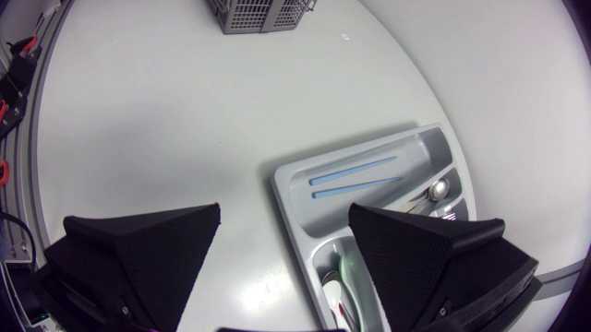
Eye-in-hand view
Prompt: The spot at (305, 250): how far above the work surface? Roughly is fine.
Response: Approx. 3 cm.

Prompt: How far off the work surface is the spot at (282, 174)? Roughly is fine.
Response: Approx. 3 cm.

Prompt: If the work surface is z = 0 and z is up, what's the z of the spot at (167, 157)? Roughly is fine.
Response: Approx. 0 cm.

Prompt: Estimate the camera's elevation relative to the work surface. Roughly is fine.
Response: Approx. 23 cm.

